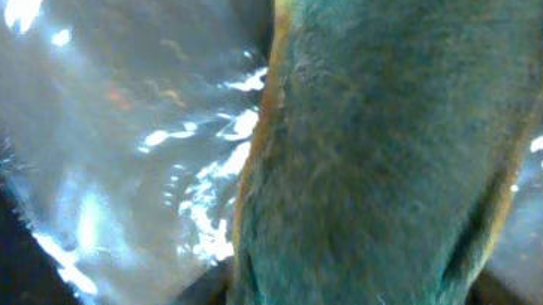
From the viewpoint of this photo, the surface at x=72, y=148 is 0.127 meters away.
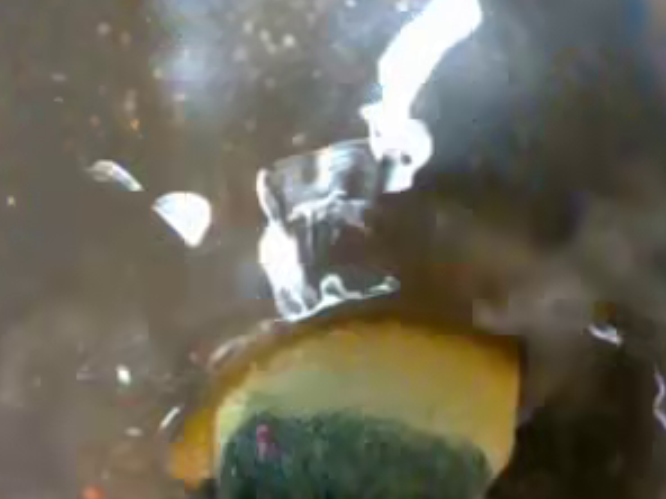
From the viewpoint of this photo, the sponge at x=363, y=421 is 0.079 meters away.
